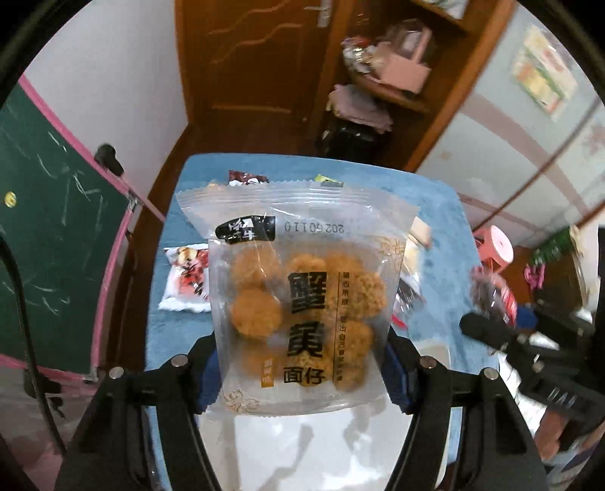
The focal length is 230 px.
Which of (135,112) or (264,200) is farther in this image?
(135,112)

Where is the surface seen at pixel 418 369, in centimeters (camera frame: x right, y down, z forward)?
(4.3, 4.1, 6.9)

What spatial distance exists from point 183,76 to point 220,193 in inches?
61.29

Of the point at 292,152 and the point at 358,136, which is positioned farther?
the point at 292,152

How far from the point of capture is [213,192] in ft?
0.29

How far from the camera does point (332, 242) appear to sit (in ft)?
0.30

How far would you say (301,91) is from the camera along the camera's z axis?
1173 millimetres

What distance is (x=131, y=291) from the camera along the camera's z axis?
89.9cm

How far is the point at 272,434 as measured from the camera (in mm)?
254

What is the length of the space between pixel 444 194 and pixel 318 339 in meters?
0.58

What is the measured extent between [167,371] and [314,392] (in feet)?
0.20

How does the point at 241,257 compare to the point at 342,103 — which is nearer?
the point at 241,257

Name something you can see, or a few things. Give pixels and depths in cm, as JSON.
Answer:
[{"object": "blue table", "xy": [435, 210], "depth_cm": 46.7}]

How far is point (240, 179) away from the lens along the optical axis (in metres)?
0.38

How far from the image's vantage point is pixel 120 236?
0.47 metres

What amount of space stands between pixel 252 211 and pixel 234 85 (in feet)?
4.96

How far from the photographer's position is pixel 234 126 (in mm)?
1402

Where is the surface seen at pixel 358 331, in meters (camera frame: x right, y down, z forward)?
(0.024, 0.031, 0.091)
